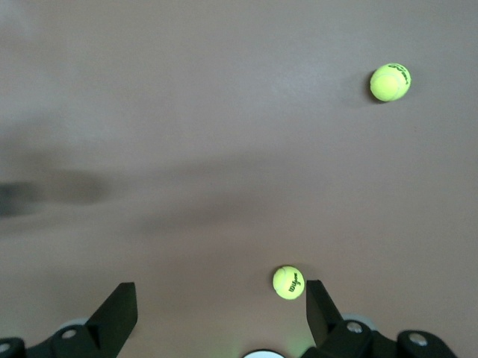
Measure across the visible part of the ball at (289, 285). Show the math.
True size ≈ 7.1 cm
Opposite edges: (289, 265), (289, 300)
Size in pixels = 300 − 265 = 35 px
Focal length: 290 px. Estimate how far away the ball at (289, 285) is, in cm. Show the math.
Distance from the camera = focal length × true size ÷ size in pixels = 290 × 7.1 ÷ 35 = 58.8 cm
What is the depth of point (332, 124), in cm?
58.3
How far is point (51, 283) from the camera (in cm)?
71.8
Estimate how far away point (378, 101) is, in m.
0.57
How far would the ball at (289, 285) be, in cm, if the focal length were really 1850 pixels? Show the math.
Distance from the camera = focal length × true size ÷ size in pixels = 1850 × 7.1 ÷ 35 = 375.3 cm
